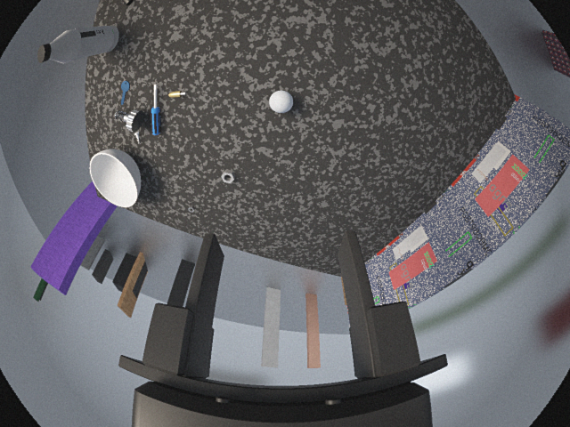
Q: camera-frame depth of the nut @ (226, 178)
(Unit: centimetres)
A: 42.9
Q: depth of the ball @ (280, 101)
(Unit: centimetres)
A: 28.4
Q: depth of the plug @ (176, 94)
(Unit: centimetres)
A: 28.8
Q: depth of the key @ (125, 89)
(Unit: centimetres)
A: 26.7
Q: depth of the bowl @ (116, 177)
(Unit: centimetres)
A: 40.8
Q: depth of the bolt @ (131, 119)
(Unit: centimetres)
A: 28.0
